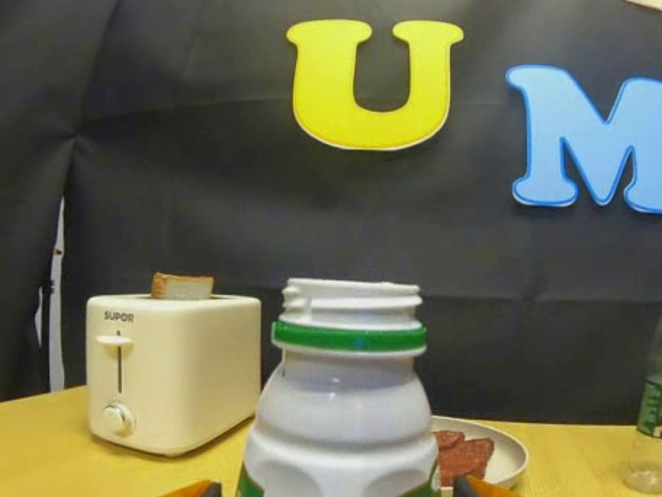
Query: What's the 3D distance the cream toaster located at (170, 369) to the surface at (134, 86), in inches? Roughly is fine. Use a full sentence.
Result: A string stretched from the cream toaster located at (170, 369) to the surface at (134, 86) would measure 30 inches.
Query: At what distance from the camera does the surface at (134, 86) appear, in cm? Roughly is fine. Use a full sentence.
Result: The estimated depth of the surface at (134, 86) from the camera is 88 centimeters.
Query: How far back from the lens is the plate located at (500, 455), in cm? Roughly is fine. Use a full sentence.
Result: The camera sees the plate located at (500, 455) at a depth of 34 centimeters.
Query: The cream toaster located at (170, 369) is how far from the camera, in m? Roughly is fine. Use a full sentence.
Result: Looking through the camera, the cream toaster located at (170, 369) is about 0.36 meters away.
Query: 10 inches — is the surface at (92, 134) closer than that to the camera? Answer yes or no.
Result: no
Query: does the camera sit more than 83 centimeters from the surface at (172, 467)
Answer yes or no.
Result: no
